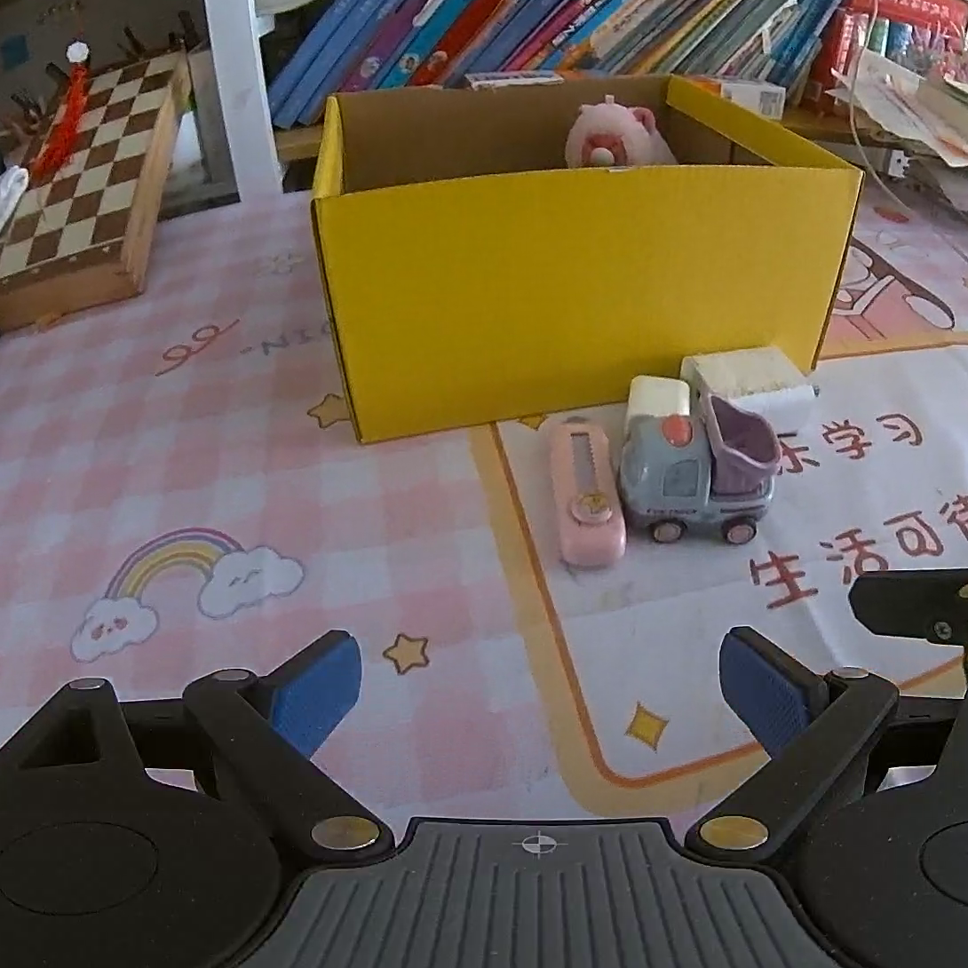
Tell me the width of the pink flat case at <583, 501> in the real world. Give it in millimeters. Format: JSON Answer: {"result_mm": 25}
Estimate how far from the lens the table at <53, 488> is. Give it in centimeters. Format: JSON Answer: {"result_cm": 27.2}
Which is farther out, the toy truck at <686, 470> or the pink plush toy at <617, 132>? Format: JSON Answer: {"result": "pink plush toy"}
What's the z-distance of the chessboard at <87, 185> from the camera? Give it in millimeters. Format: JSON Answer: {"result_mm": 391}
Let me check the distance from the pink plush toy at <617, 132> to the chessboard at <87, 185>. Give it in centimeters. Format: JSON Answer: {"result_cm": 40.3}
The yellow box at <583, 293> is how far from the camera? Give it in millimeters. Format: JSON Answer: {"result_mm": 266}
